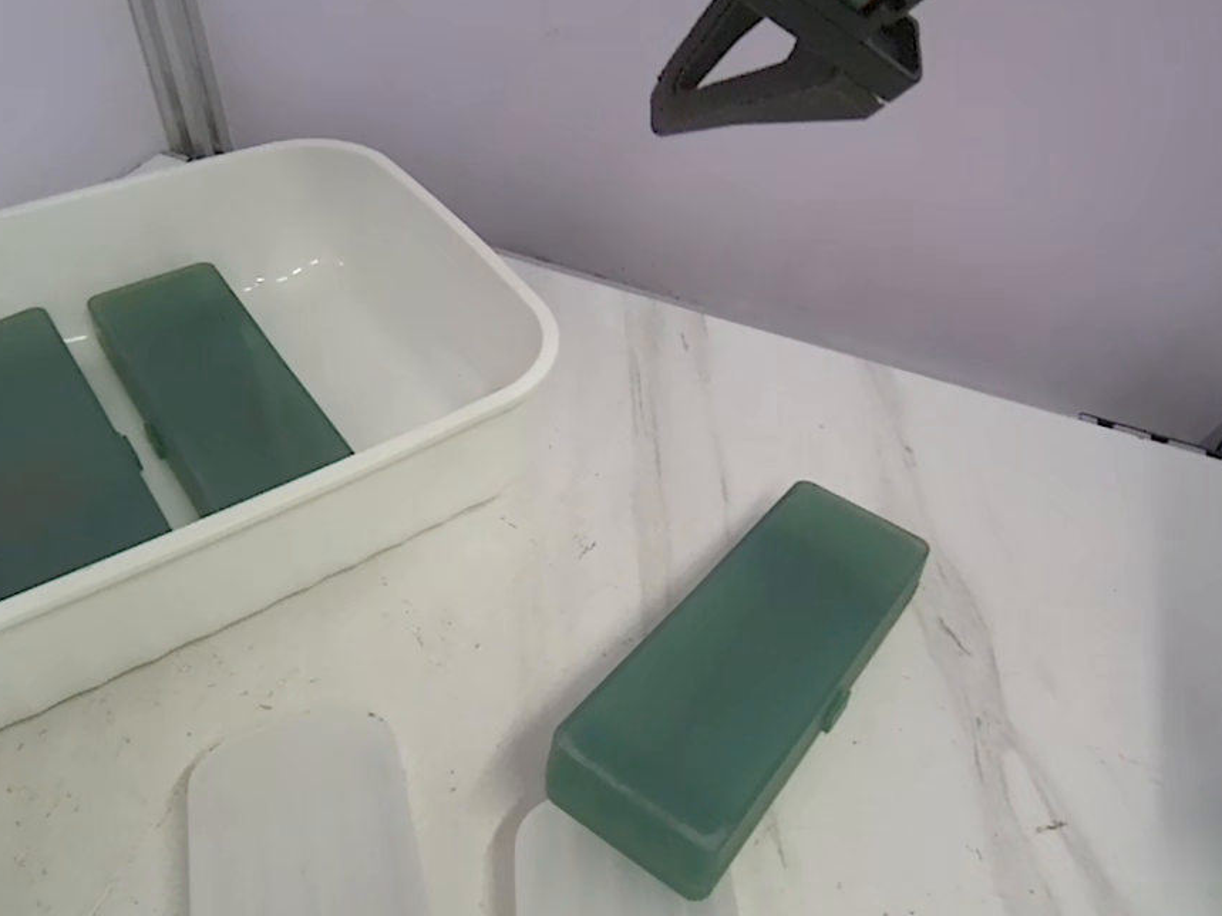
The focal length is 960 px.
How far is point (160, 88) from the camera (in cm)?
68.3
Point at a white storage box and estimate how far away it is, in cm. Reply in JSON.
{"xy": [407, 327], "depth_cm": 52.9}
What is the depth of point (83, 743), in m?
0.37
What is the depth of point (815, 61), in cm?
26.1
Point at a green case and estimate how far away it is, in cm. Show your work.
Location: (692, 730)
Edges: (664, 619), (820, 731)
Span in the image = √((820 - 664)² + (731 - 619)²) = 192 px
True span ≈ 7.0 cm
Distance from the camera = focal length · true span / span in the image = 960 · 7.0 / 192 = 35.0 cm
